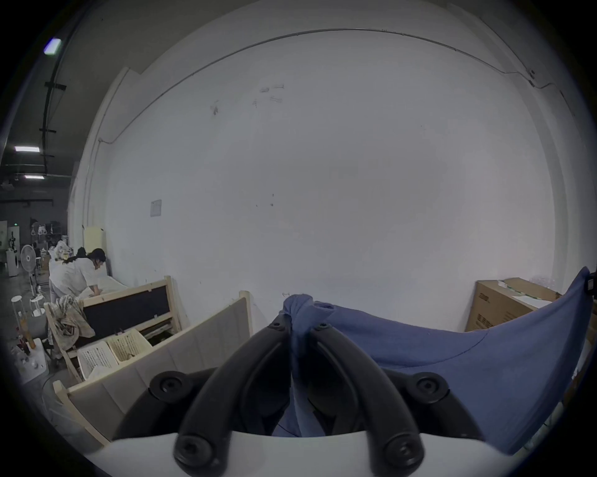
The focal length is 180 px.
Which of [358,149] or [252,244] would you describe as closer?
[358,149]

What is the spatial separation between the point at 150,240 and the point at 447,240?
2.324 meters

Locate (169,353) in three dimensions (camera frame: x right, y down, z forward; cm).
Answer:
(-47.9, 42.3, 44.7)

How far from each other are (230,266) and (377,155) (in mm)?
1120

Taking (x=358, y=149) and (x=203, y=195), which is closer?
(x=358, y=149)

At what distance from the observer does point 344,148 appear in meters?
0.879

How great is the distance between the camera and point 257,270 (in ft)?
3.442

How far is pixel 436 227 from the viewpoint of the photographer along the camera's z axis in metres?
0.773

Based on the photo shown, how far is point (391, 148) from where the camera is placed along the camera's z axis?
81.0cm

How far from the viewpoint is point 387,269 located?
0.859 metres

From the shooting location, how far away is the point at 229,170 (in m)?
1.066

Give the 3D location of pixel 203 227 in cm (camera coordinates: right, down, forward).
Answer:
(-67.8, -8.3, 114.0)

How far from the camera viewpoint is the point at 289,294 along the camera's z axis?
3.299 ft

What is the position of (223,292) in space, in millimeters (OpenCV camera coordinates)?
(-530, 369, 1130)

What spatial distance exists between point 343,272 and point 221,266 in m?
0.786

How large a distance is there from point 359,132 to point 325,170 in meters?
0.311

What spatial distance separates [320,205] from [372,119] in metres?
0.618

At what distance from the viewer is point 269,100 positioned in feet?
3.179

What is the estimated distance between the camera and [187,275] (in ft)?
3.972

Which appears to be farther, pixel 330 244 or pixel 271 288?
pixel 271 288

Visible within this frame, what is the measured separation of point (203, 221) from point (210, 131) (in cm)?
71.2
